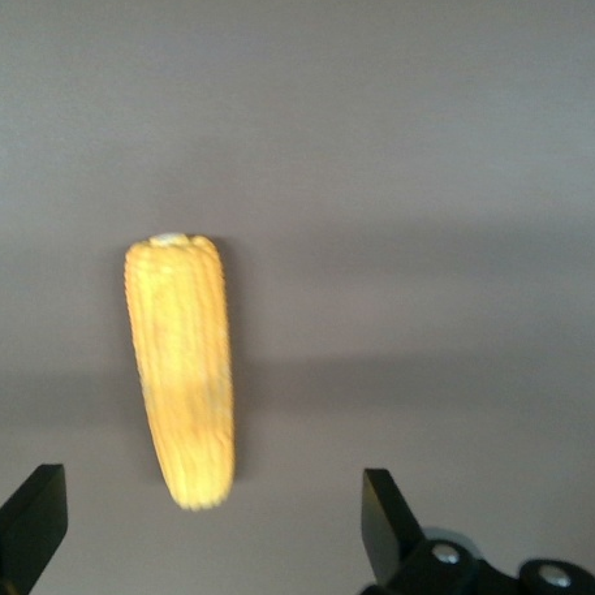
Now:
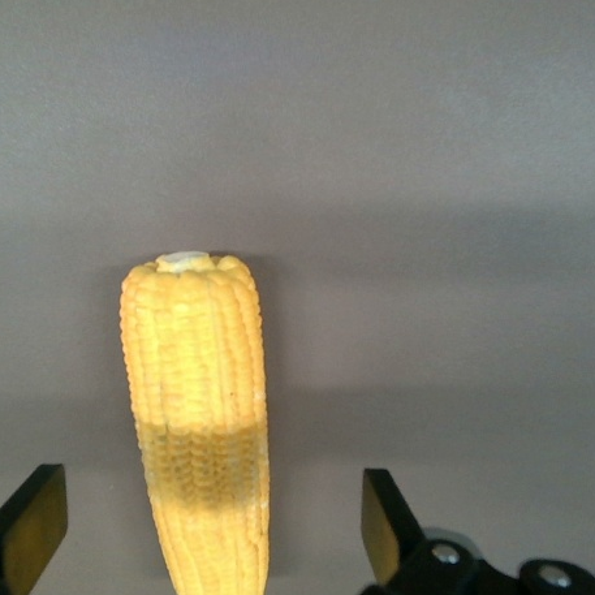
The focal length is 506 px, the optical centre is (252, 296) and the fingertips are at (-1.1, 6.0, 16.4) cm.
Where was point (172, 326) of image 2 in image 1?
[161, 281]
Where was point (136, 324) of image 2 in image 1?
[136, 281]
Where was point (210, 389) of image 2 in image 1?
[187, 326]
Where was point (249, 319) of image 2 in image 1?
[213, 279]
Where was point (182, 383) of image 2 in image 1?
[168, 321]
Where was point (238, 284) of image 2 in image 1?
[205, 254]
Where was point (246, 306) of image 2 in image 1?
[211, 269]
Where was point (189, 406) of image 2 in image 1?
[173, 337]
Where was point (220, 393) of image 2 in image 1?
[194, 328]
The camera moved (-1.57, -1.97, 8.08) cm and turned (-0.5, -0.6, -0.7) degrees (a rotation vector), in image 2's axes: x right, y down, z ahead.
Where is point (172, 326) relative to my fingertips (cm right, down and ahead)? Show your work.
Same point in image 1: (161, 281)
Lens distortion: small
Without the rotation = (161, 281) rotated by (0.5, 0.6, 0.7) degrees = (167, 276)
Parallax in y = 276 - 326 = -50 px
Pixels from centre = 276 - 296 = -20 px
Depth = (focal length · move down - pixels from centre · move ahead) / parallax = (506 · (-1.97) - (-20) · 8.08) / (-50) = (-996.82 - (-161.6)) / (-50) = -835.22 / (-50) = 16.7 cm
Right of the camera = (x - centre x) · depth / focal length = (172 - 252) · 16.7 / 506 = -2.6 cm
Down from the camera = (y - centre y) · depth / focal length = (326 - 296) · 16.7 / 506 = 1.0 cm
Offset = (right, down, depth) - fingertips = (-2.6, 1.0, 16.7) - (-1.1, 6.0, 16.4) = (-1.5, -5.0, 0.3) cm
Is that point where the fingertips would close? no
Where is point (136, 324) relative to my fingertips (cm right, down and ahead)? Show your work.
Same point in image 1: (136, 281)
Lens distortion: small
Without the rotation = (136, 281) rotated by (0.5, 0.6, 0.7) degrees = (142, 275)
Parallax in y = 275 - 324 = -49 px
Pixels from centre = 275 - 296 = -21 px
Depth = (focal length · move down - pixels from centre · move ahead) / parallax = (506 · (-1.97) - (-21) · 8.08) / (-49) = (-996.82 - (-169.68)) / (-49) = -827.14 / (-49) = 16.9 cm
Right of the camera = (x - centre x) · depth / focal length = (136 - 252) · 16.9 / 506 = -3.9 cm
Down from the camera = (y - centre y) · depth / focal length = (324 - 296) · 16.9 / 506 = 0.9 cm
Offset = (right, down, depth) - fingertips = (-3.9, 0.9, 16.9) - (-1.1, 6.0, 16.4) = (-2.8, -5.1, 0.5) cm
Is that point where the fingertips would close? no
